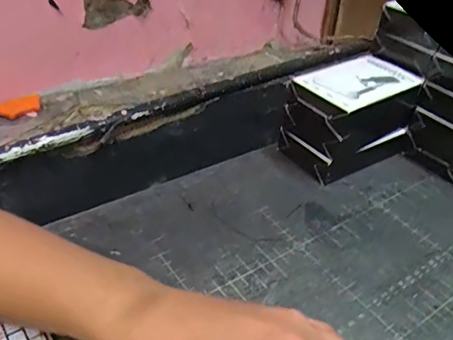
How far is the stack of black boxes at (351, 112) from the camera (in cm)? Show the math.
Edges: (282, 118), (411, 118)
Physical size: about 12.9 cm
Apparent size = 411 - 282 = 129 px
Focal length: about 470 px
Depth = focal length * physical size / apparent size = 470 * 12.9 / 129 = 47.0 cm
